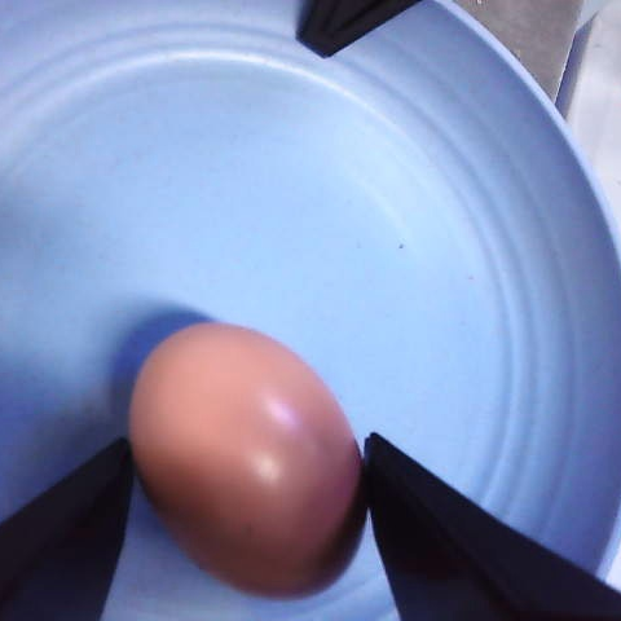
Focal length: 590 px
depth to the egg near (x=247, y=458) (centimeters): 10.0
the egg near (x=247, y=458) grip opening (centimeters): 3.9
